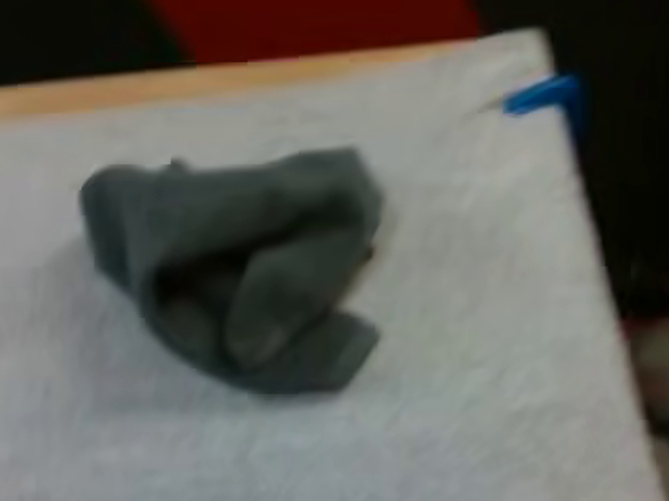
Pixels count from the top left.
The crumpled towel: how wide? (Unit: cm) Number only.
14.2
Where along the depth axis is the crumpled towel, counting from the camera? (Unit: cm) Number only.
54.3
